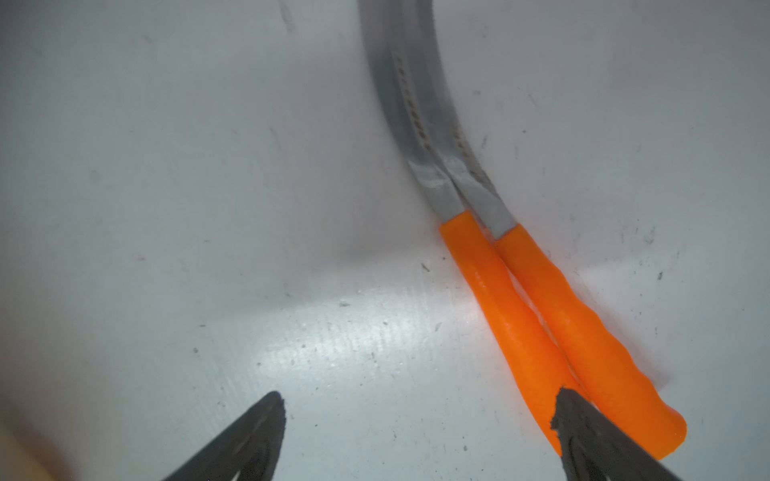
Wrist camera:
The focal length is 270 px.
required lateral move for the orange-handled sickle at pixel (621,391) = Right
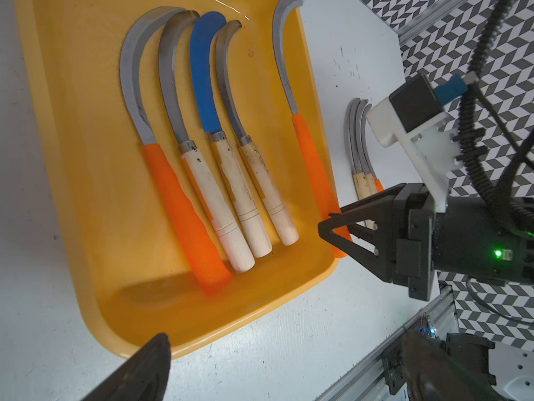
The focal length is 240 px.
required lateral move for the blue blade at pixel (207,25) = Left
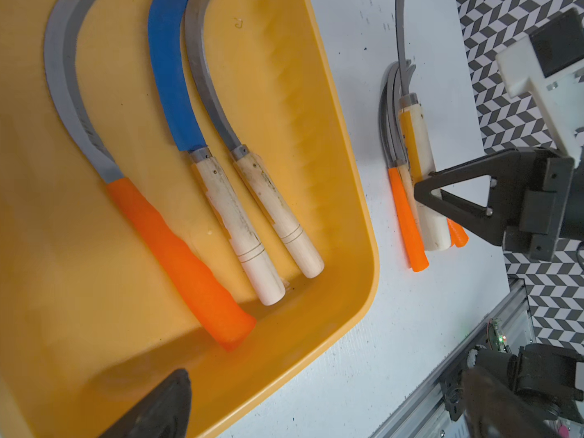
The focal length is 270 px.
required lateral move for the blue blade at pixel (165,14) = Left
